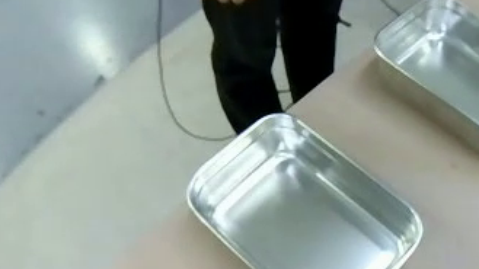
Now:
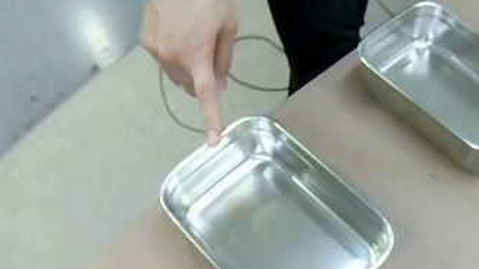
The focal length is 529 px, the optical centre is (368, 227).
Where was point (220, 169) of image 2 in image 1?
[244, 168]
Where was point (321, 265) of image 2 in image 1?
[350, 258]
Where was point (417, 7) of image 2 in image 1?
[429, 0]
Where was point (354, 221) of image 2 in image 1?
[380, 213]
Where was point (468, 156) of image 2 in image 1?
out of view
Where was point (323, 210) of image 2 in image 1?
[349, 203]
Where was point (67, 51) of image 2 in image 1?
[71, 63]
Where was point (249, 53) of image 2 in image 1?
hidden
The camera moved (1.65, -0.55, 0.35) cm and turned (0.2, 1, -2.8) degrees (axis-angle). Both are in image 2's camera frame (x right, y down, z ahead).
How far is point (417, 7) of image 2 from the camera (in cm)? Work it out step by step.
In image 1: (429, 0)
Lens distortion: too large to triangulate
Depth by eye: about 53.9 cm
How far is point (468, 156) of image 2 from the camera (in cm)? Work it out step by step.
In image 1: out of view, so can't triangulate
Depth by eye: about 49.0 cm
